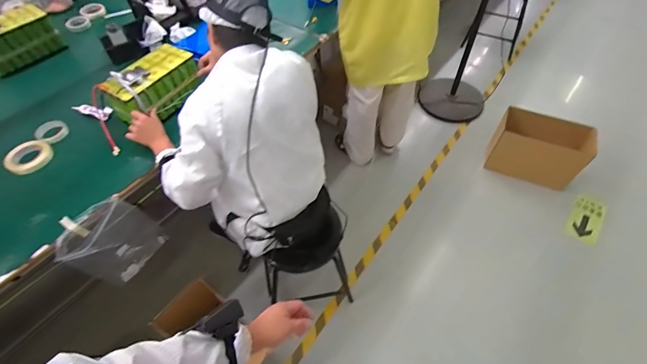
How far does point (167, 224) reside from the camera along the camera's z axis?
1713 mm

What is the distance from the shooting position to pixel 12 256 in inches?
34.80

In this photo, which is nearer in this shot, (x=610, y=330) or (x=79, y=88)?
(x=79, y=88)

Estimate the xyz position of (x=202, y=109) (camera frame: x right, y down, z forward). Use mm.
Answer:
(-310, -187, 883)

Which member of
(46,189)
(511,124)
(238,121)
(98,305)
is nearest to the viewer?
(238,121)

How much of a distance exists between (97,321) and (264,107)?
1.33m

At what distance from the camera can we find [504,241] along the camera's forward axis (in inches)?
66.36

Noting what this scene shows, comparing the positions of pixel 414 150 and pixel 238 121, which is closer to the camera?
pixel 238 121

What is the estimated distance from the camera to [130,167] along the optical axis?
3.545 feet

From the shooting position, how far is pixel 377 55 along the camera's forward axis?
1.39 meters

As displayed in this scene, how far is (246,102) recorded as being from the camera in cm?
90.4

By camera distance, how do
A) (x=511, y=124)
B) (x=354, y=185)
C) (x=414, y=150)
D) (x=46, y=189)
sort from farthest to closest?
(x=414, y=150) > (x=354, y=185) > (x=511, y=124) > (x=46, y=189)

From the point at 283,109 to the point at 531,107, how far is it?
6.434 feet

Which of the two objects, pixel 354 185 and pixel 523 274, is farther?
pixel 354 185

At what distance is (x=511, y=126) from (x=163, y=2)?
175.9 cm

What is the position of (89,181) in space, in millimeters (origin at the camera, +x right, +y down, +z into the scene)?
(-756, -2, 1110)

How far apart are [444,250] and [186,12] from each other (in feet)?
5.56

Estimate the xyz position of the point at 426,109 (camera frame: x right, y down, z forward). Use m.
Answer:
(0.675, -0.477, 2.252)

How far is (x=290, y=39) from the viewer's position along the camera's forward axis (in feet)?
4.78

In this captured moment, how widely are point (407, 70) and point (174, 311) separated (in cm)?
128.6

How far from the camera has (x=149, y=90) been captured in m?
1.11

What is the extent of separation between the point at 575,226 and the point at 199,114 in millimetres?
1720

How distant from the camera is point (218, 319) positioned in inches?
21.75
